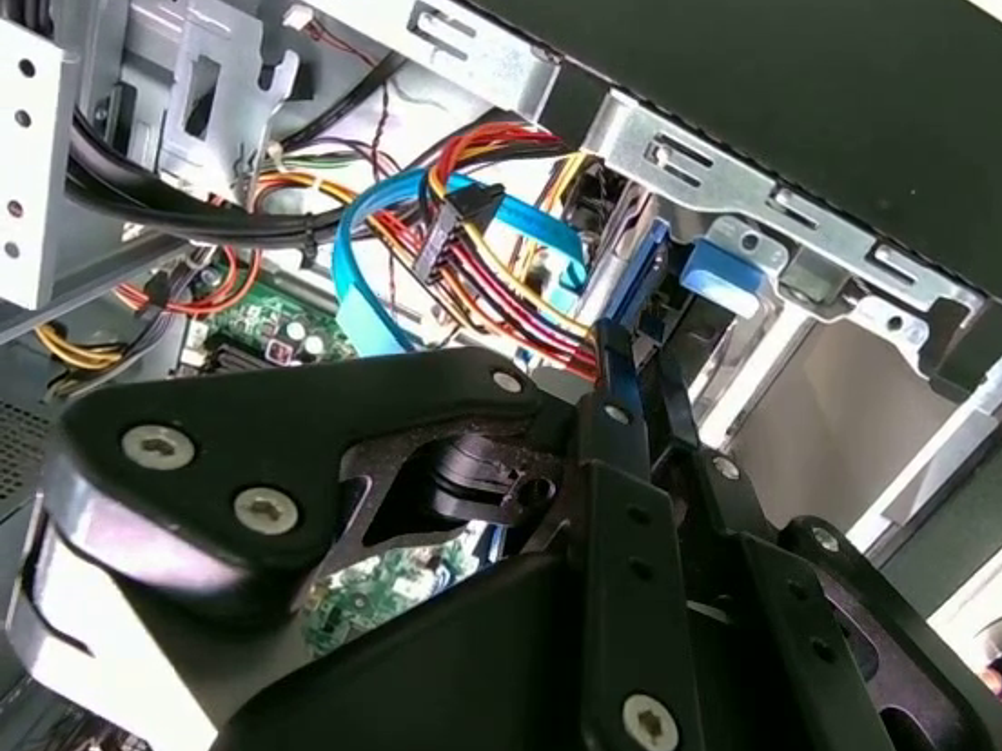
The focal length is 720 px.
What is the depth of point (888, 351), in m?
0.23
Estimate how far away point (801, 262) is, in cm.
15.2
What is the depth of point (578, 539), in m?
0.09
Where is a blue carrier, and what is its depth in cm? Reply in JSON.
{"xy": [699, 263], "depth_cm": 14.7}
